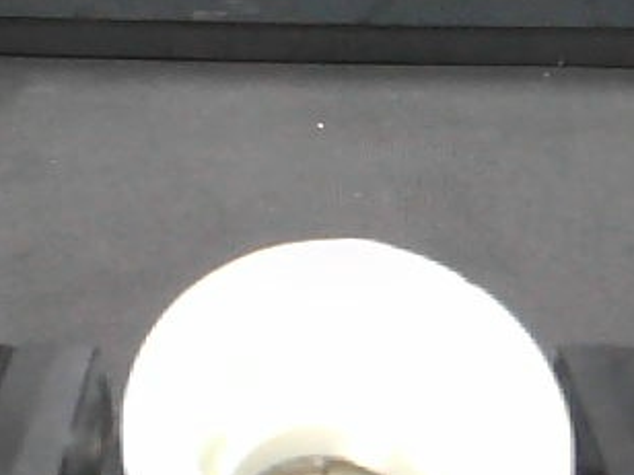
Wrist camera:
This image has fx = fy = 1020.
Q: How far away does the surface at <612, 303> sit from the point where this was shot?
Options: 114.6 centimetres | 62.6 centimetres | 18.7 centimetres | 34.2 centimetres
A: 62.6 centimetres
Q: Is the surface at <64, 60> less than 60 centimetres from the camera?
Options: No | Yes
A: No
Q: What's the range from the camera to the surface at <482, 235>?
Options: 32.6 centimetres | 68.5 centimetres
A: 68.5 centimetres
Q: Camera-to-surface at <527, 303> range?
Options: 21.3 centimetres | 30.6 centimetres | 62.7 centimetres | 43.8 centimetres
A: 62.7 centimetres
